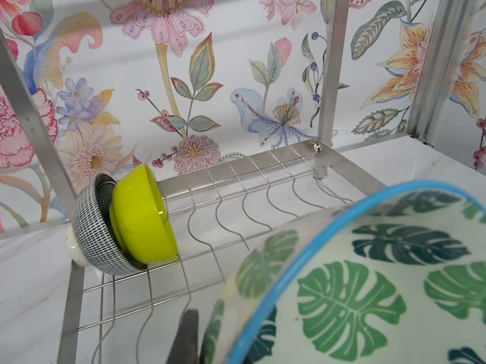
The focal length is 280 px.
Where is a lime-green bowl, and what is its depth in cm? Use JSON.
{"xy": [137, 211], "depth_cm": 27.2}
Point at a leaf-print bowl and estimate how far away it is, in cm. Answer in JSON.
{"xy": [366, 306], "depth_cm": 11.6}
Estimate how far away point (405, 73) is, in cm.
53.4
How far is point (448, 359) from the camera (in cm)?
10.7
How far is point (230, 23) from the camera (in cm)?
43.3
